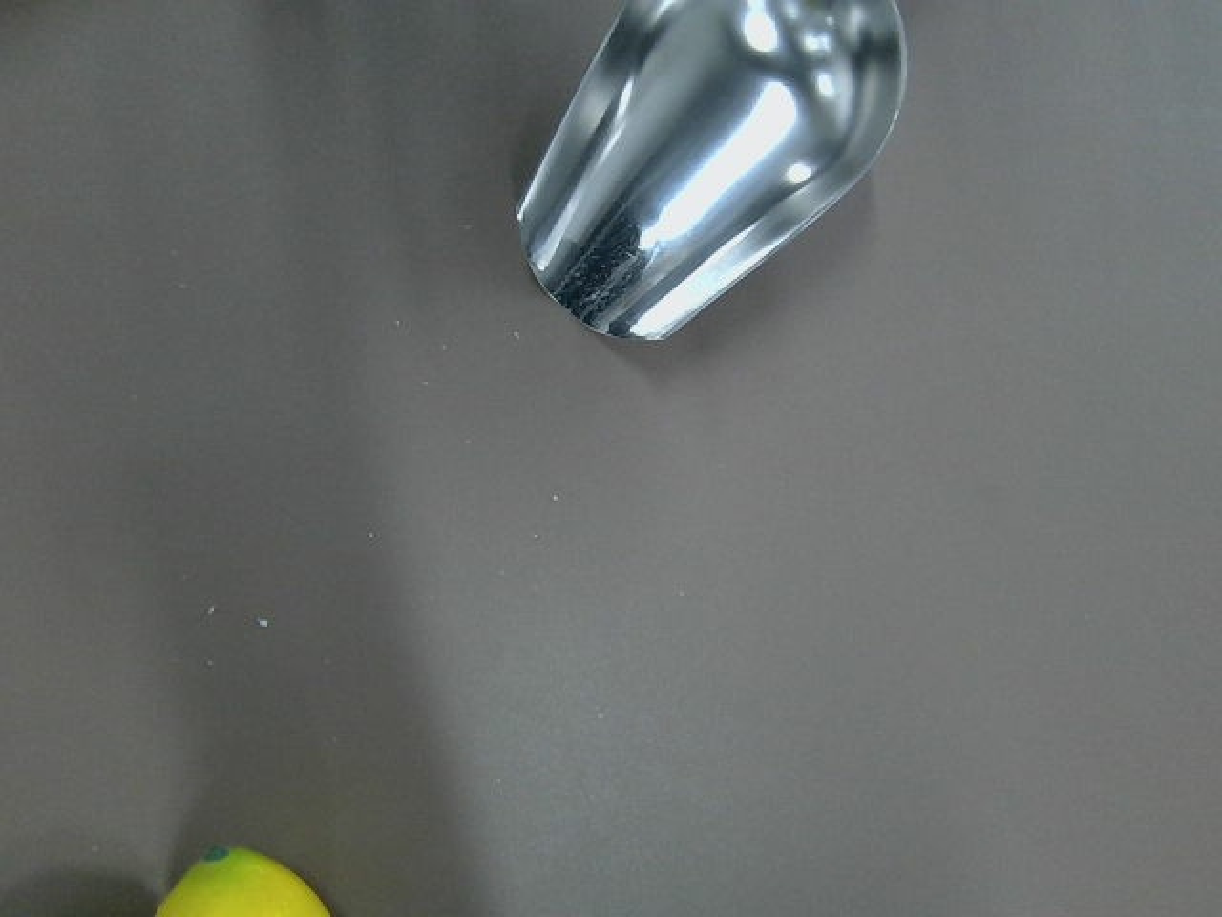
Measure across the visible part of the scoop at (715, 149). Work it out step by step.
Physical size ≈ 9.5 cm
Edge pixels: (585, 76), (825, 211)
Apparent size = sqrt((825 - 585)^2 + (211 - 76)^2) = 275 px
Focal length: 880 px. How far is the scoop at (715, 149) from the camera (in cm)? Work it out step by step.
Depth = focal length * physical size / apparent size = 880 * 9.5 / 275 = 30.4 cm
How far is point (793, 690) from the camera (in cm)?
35.1
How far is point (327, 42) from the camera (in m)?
0.322
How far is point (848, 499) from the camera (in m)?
0.347
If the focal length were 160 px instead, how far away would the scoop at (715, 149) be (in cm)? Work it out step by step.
Depth = focal length * physical size / apparent size = 160 * 9.5 / 275 = 5.5 cm
